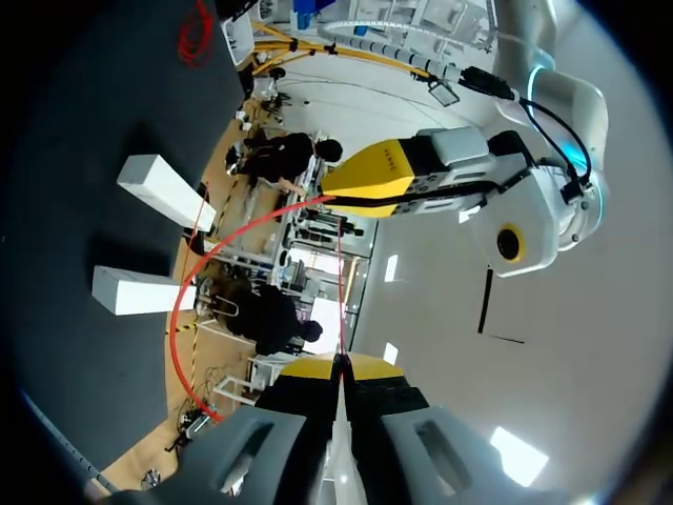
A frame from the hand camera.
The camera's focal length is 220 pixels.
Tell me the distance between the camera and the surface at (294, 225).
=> around 7.0 feet
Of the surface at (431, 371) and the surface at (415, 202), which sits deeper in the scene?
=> the surface at (431, 371)
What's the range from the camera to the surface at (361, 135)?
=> around 9.6 feet
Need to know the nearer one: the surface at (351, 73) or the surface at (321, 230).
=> the surface at (351, 73)
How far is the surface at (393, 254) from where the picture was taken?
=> around 16.7 feet
